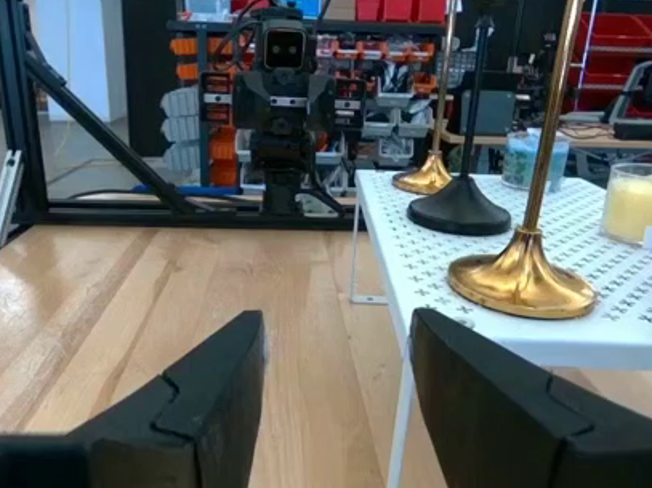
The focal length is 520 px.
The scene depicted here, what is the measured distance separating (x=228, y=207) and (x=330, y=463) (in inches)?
20.55

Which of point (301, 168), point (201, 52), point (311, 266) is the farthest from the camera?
point (201, 52)

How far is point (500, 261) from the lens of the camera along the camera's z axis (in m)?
0.257

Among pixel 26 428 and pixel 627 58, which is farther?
pixel 627 58

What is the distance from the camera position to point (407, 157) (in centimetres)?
235.9

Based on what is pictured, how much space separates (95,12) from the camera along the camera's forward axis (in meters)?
3.760

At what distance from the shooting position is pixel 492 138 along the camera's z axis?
225.6 cm

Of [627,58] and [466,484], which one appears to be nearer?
[466,484]

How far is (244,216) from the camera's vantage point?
749mm

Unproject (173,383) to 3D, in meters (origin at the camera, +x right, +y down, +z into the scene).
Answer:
(-0.021, 0.019, 0.070)

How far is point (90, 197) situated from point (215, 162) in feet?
6.667

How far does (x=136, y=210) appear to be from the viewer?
75.6 cm

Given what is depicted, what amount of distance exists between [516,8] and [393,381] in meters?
4.152

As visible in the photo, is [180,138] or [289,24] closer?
[289,24]

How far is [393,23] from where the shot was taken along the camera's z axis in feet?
6.962

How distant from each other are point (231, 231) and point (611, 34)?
3.968 meters

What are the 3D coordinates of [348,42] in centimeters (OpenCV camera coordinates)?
(9.0, -84.2, 217.5)

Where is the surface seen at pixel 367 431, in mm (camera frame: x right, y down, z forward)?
(28, 129, 361)

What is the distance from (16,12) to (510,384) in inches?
30.09

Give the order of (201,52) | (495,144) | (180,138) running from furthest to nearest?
(180,138), (201,52), (495,144)

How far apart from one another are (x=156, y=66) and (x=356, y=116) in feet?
6.552

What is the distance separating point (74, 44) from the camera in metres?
3.833

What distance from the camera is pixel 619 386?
1.435 feet
